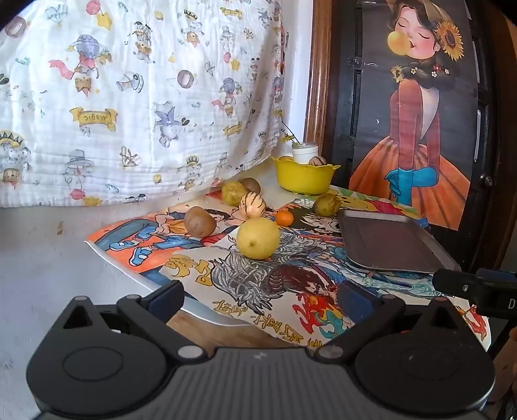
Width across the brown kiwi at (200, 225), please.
49 millimeters
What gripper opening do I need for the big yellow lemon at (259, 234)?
54 millimeters
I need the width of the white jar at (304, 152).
77 millimeters
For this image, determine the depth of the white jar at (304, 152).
673 millimeters
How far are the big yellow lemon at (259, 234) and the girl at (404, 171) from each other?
911 millimeters
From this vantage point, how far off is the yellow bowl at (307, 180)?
670 millimeters
